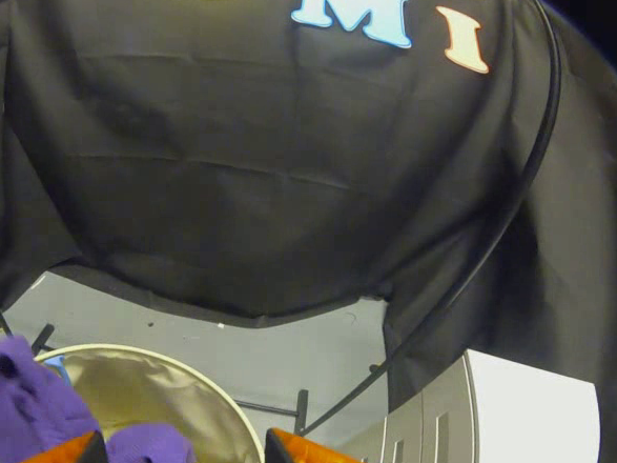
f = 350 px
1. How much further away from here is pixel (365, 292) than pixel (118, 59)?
62.8 centimeters.
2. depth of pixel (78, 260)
104.2 centimeters.
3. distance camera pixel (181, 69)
77.8 centimeters.
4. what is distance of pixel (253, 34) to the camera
77.9 centimeters.
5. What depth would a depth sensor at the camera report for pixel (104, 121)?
79.2 centimeters.
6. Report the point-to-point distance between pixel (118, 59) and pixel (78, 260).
84.9 centimeters.
